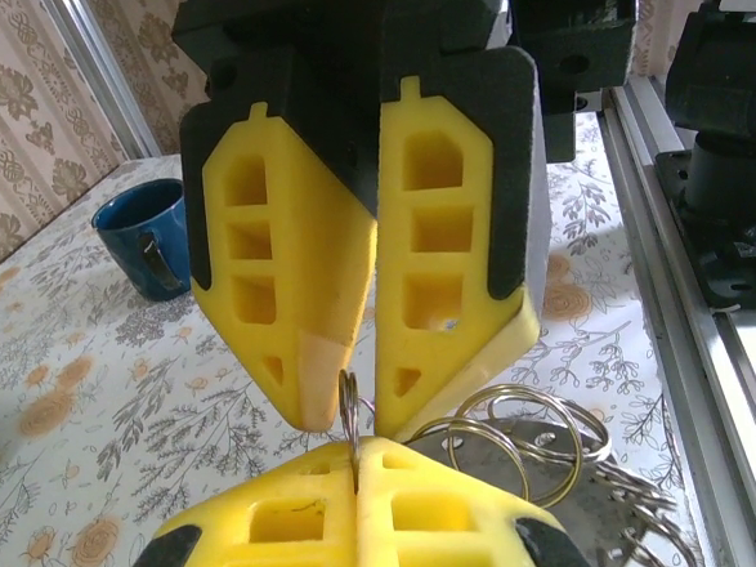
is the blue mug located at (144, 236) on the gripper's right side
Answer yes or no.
no
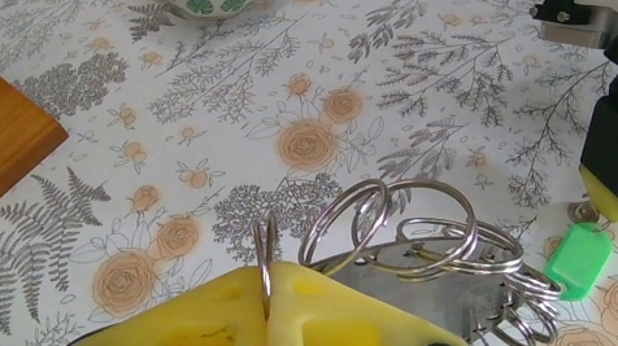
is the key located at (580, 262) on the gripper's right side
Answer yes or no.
yes
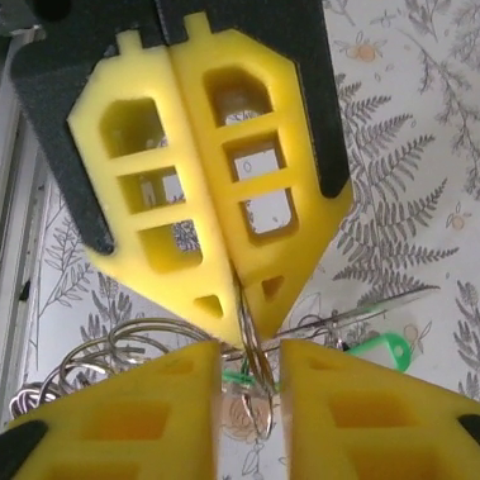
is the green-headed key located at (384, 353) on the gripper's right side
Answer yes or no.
yes
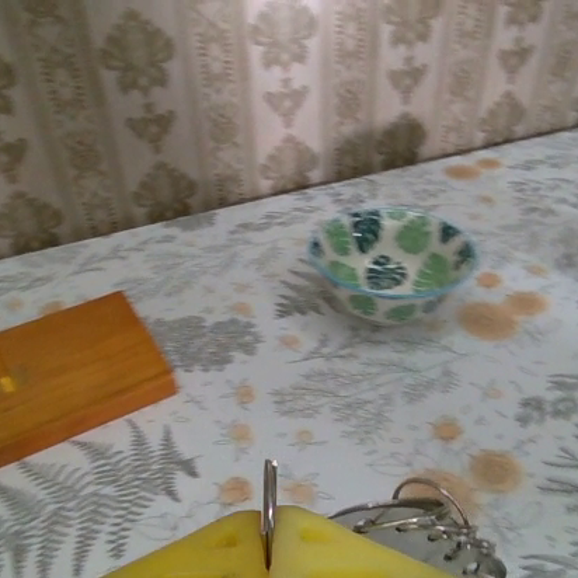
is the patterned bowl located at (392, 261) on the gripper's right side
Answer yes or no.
yes
